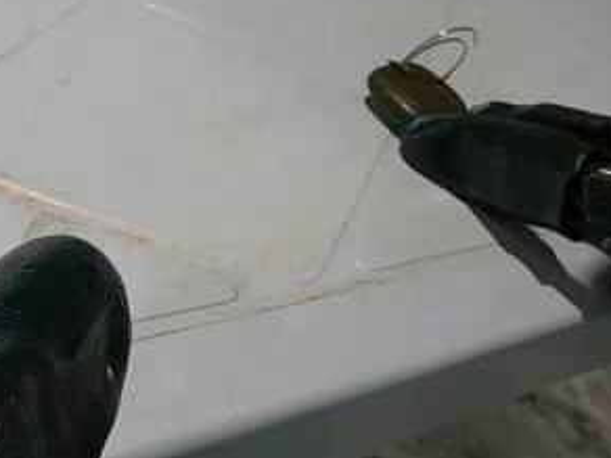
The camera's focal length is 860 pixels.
- Depth of the spot at pixel 488,448 from the viewer? Answer in centimetres. Digits only.
= 109.2
- Depth of the spot at pixel 540,346 from the viewer? Answer in centimetres. Digits only.
= 22.6
- Depth of the spot at pixel 281,82 from the viewer? Answer in centimetres. Digits only.
= 27.9
- Depth of the spot at pixel 55,440 from the viewer? Answer in centimetres. Digits only.
= 7.8
- Depth of the spot at pixel 103,371 from the viewer? Answer in centimetres. Digits only.
= 9.4
